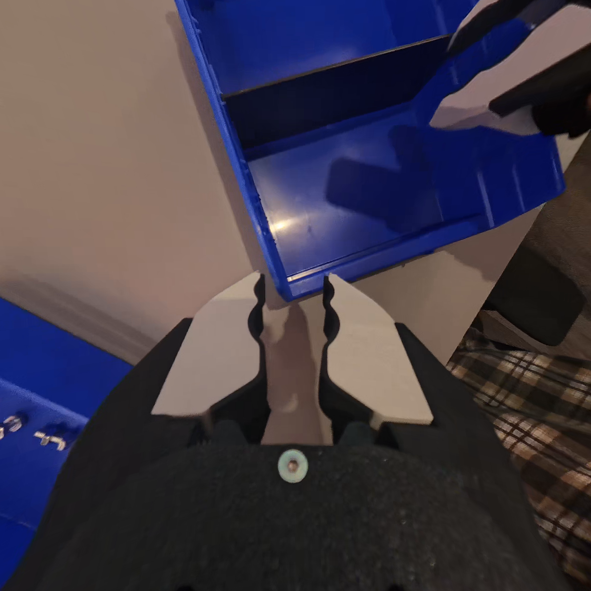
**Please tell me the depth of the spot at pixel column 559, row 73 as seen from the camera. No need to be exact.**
I'd say 0.11 meters.

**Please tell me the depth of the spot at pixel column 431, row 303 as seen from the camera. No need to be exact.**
I'd say 0.28 meters.

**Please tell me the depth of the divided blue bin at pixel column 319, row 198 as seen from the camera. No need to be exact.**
I'd say 0.25 meters.

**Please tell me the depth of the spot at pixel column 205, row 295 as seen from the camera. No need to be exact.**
I'd say 0.25 meters.

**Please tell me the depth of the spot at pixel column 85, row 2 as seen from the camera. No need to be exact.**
I'd say 0.22 meters.

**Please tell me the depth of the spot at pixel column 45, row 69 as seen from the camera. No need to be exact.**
I'd say 0.22 meters.

